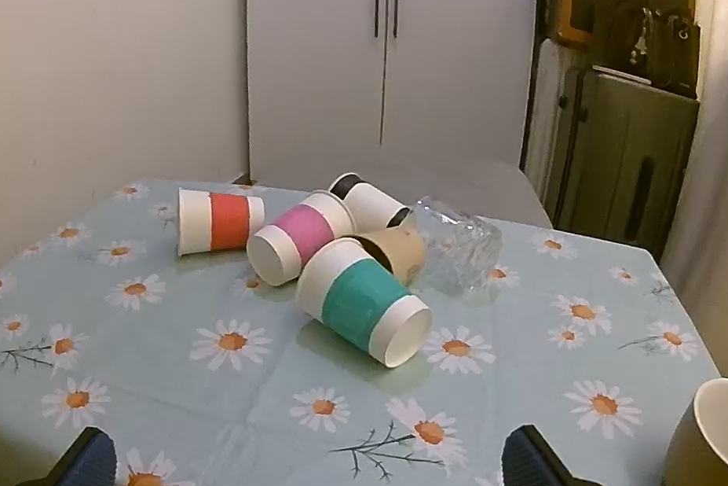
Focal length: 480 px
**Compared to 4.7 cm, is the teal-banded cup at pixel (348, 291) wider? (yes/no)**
Yes.

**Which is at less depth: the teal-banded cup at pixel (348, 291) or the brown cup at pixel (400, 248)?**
teal-banded cup

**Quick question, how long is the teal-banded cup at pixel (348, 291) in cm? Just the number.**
10.7

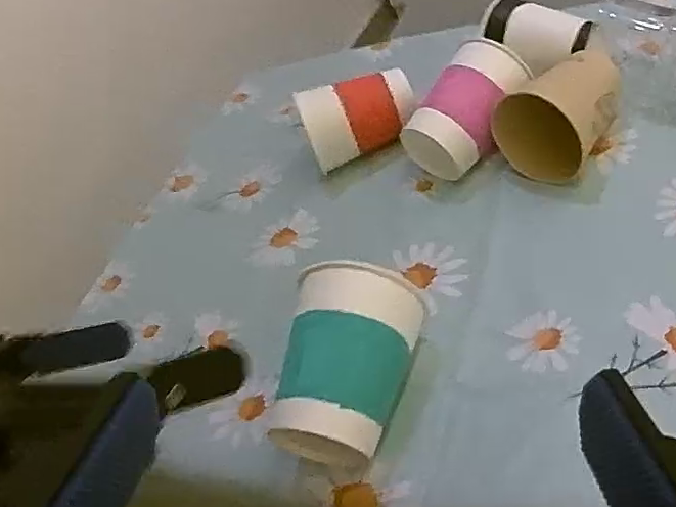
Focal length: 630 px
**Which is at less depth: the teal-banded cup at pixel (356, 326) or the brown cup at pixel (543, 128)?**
teal-banded cup

